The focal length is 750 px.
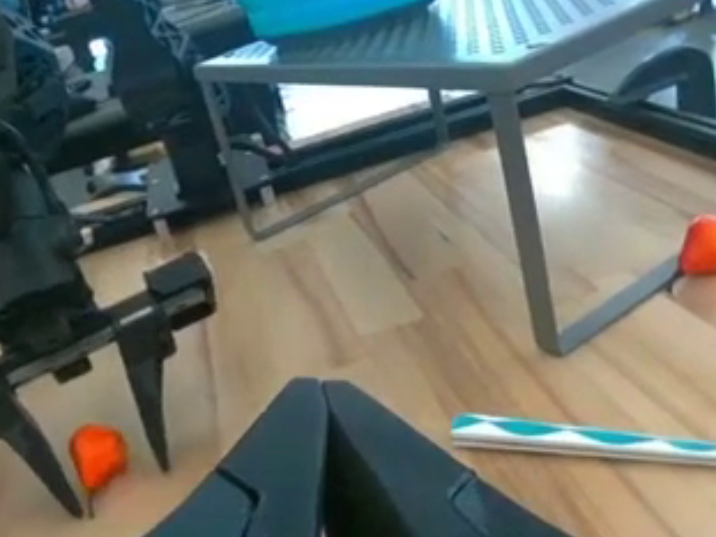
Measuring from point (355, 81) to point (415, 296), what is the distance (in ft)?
0.482

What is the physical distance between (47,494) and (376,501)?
14.34 inches

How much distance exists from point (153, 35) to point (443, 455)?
1.998 feet

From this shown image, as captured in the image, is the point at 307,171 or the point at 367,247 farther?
the point at 307,171

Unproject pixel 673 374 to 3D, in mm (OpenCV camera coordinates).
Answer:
(147, 50, 372)

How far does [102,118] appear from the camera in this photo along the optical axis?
1.027 metres

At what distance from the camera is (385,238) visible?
587mm

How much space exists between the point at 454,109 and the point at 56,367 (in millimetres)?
521

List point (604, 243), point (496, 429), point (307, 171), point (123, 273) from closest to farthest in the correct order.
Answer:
point (496, 429) → point (604, 243) → point (123, 273) → point (307, 171)

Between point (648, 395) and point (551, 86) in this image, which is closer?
point (648, 395)

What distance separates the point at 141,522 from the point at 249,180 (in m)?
0.422

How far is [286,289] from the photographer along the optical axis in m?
0.545

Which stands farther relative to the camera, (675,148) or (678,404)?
(675,148)

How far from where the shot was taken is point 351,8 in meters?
0.493

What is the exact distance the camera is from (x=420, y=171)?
704 millimetres

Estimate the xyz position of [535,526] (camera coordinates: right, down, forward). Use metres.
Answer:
(0.015, 0.022, 0.066)

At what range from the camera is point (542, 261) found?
0.382 metres

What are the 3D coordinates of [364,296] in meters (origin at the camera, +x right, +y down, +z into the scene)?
(0.003, 0.019, 0.508)

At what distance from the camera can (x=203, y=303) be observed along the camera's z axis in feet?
1.349

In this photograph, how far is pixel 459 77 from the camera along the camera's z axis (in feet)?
1.176

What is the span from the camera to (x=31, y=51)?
425 millimetres

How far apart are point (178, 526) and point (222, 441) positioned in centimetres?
34.3

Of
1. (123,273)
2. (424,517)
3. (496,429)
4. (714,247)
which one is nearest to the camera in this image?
(424,517)
